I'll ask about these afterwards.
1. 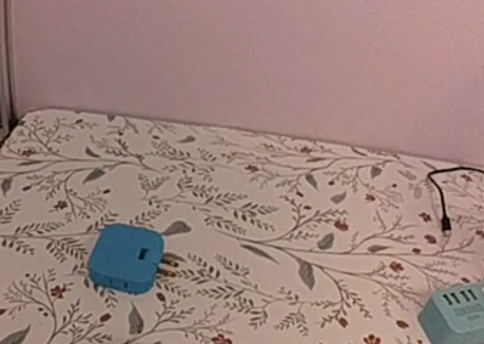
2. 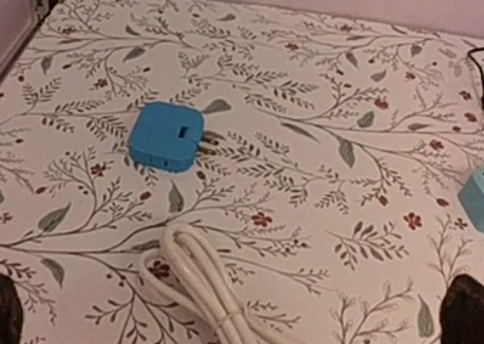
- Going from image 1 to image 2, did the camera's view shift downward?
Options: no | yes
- yes
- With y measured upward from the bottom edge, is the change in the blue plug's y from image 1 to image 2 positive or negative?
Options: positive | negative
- positive
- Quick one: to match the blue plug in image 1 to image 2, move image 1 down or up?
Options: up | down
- up
